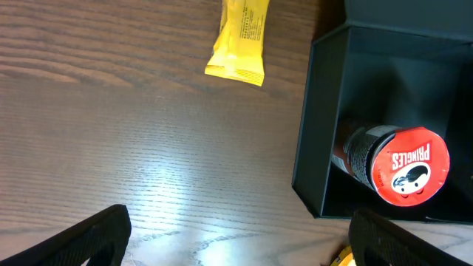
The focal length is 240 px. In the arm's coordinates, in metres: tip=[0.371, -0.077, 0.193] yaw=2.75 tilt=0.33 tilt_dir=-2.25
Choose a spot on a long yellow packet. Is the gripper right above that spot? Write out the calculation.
Long yellow packet: pixel (235, 63)
Spot straight below the gripper: (221, 137)
Offset right in the picture: about 0.014 m
Offset up in the picture: about 0.086 m
Picture right, in the arm's axes = (cos(yaw), sin(yaw)) = (cos(2.75), sin(2.75)) = (-0.924, 0.382)
Picture up, in the arm's axes = (-sin(yaw), cos(yaw)) = (-0.382, -0.924)
Move = offset right * picture right + offset up * picture up = 0.014 * (-0.924, 0.382) + 0.086 * (-0.382, -0.924) = (-0.046, -0.074) m
Target = tip + move = (0.371, -0.077) + (-0.046, -0.074) = (0.325, -0.151) m
Length of the move = sqrt((-0.046)^2 + (-0.074)^2) = 0.087 m
Lined up (within 0.02 m)? 0.087 >= 0.02, so no
